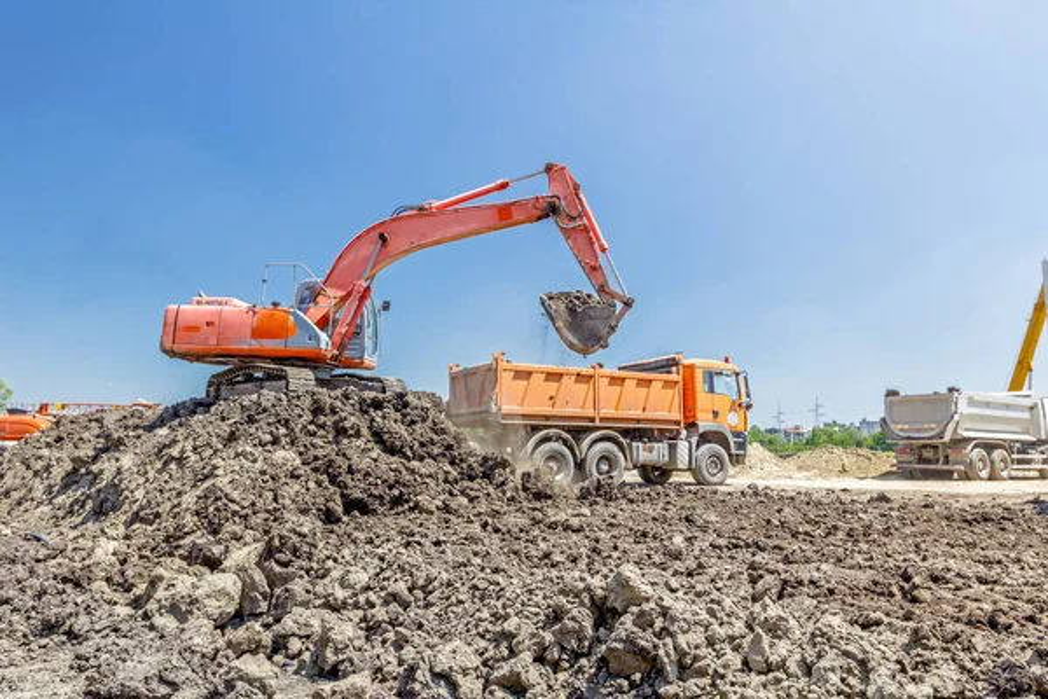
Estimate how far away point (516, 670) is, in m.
3.904
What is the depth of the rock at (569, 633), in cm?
401.0
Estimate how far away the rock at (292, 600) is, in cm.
521.1
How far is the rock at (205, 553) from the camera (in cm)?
600.8
